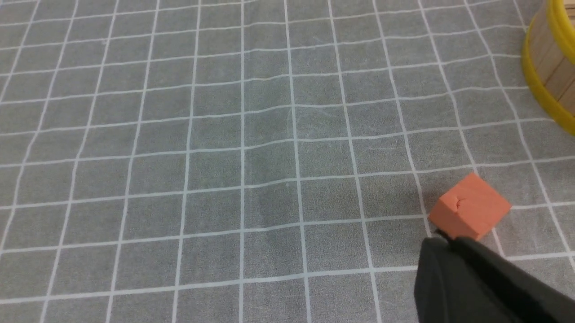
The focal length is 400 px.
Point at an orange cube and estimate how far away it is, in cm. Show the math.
Location: (469, 211)
Opposite edges: (447, 233), (490, 186)
Apparent size = √((490 − 447)² + (233 − 186)²) = 64 px
Actual size ≈ 4.4 cm
Distance = focal length × actual size / apparent size = 400 × 4.4 / 64 = 27.5 cm
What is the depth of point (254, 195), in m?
0.328
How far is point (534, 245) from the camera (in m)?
0.295
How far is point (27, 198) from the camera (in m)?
0.340
